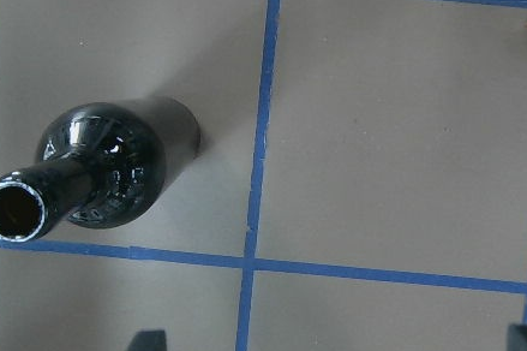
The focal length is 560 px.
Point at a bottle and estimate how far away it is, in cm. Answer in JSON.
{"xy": [106, 156], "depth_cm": 28.8}
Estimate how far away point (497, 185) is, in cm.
46.9
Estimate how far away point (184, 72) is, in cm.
45.9
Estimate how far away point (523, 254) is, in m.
0.475
